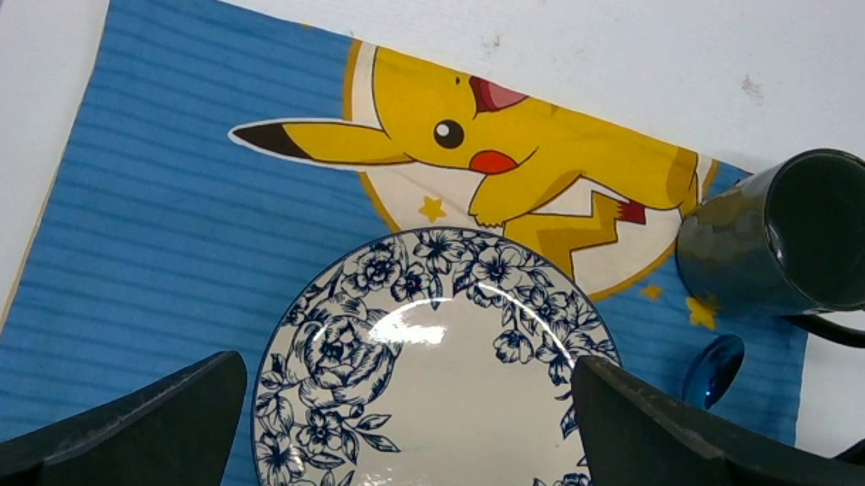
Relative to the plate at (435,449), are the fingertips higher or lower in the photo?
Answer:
higher
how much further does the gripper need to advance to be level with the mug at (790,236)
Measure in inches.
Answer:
approximately 7.1 inches
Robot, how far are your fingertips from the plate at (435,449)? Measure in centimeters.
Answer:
approximately 18.3 centimeters
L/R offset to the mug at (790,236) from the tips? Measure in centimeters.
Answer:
24.0 centimeters right
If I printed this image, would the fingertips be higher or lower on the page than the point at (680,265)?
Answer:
lower
